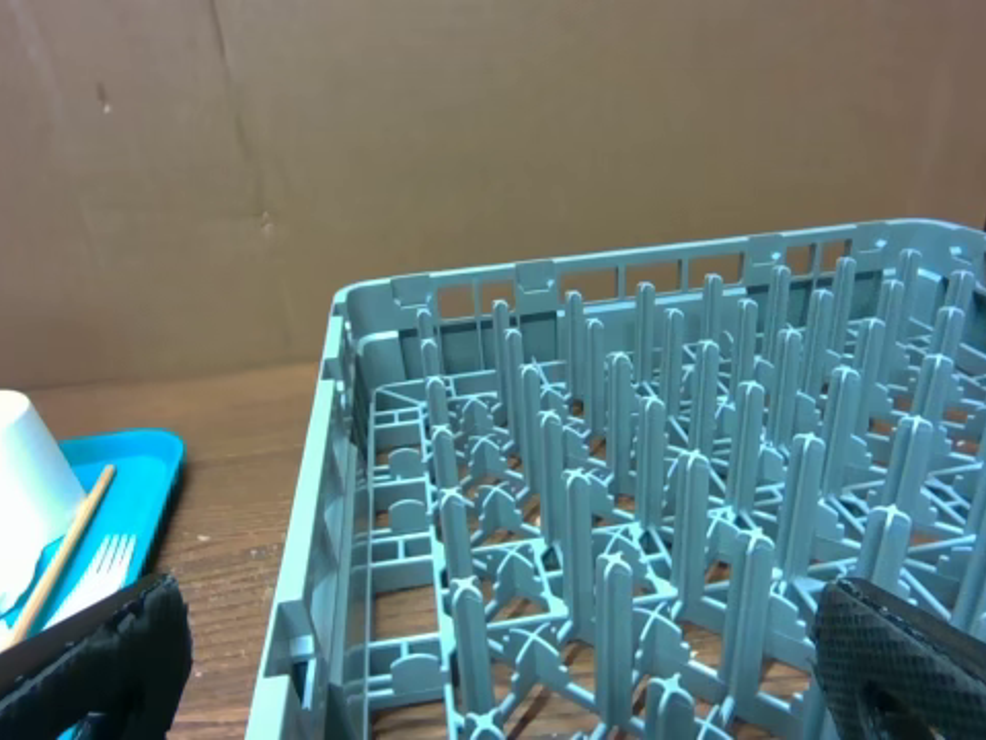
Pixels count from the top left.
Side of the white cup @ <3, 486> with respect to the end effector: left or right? left
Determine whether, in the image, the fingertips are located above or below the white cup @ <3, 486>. below
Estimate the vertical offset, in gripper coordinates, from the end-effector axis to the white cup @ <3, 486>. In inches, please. 5.9 in down
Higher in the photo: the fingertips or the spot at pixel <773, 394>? the spot at pixel <773, 394>
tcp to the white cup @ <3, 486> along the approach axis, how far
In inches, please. 9.7 in
